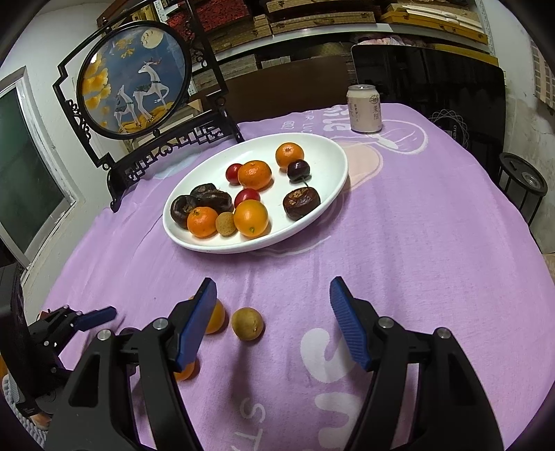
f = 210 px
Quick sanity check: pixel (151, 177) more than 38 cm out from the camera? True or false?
true
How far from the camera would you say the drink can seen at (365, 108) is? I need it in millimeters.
about 318 mm
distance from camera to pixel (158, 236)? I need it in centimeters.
about 28.8 cm
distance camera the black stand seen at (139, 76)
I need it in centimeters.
about 32.4 cm
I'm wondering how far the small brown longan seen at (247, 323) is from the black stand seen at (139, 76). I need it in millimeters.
about 540 mm
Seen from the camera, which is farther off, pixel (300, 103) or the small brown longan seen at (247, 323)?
pixel (300, 103)
